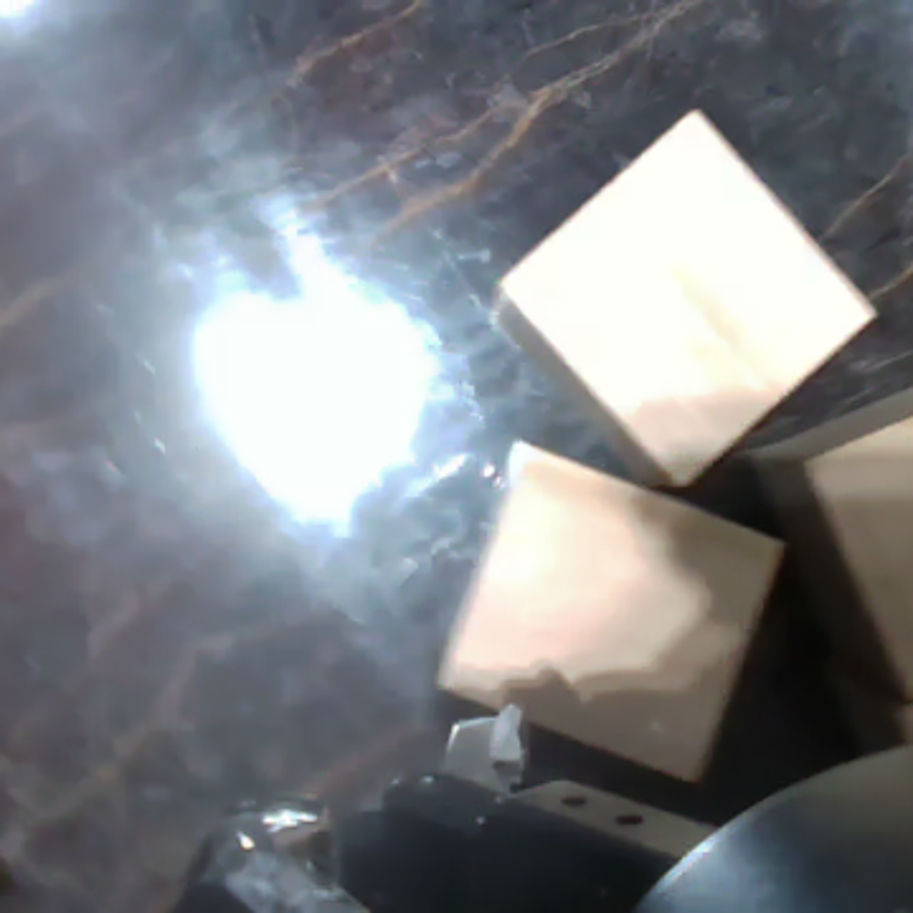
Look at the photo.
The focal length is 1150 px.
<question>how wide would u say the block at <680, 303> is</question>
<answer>About 6.1 cm</answer>
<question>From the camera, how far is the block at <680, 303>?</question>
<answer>About 25.3 cm</answer>
